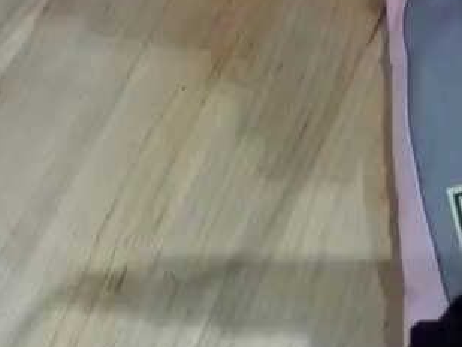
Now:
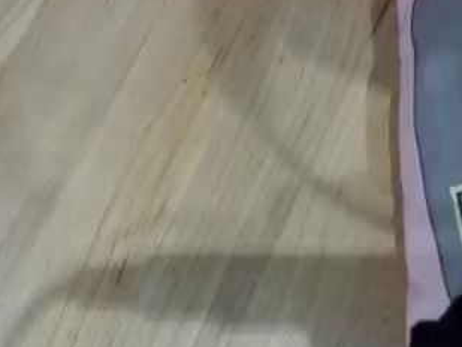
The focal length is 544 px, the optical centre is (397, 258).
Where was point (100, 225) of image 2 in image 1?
[100, 232]
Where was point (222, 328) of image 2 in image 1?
[221, 333]
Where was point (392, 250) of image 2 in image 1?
[389, 254]
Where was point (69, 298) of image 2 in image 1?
[70, 305]
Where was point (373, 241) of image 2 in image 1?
[370, 246]
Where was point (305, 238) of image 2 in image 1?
[304, 243]
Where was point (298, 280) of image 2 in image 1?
[297, 285]
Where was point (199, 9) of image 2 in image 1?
[198, 17]
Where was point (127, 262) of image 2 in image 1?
[128, 268]
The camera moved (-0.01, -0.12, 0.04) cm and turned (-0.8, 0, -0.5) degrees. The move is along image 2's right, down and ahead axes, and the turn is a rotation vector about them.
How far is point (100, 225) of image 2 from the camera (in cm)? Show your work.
In image 1: (100, 232)
Lens distortion: small
Without the rotation = (100, 232) rotated by (0.8, 0, 0.5) degrees = (100, 222)
Shift in y = 222 − 225 = -3 px, too small to triangulate
Estimated depth ≈ 23.5 cm
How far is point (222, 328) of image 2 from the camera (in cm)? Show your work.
In image 1: (221, 333)
Lens distortion: small
Without the rotation = (221, 333) rotated by (0.8, 0, 0.5) degrees = (221, 324)
Shift in y = 324 − 328 = -4 px, too small to triangulate
Estimated depth ≈ 23.9 cm
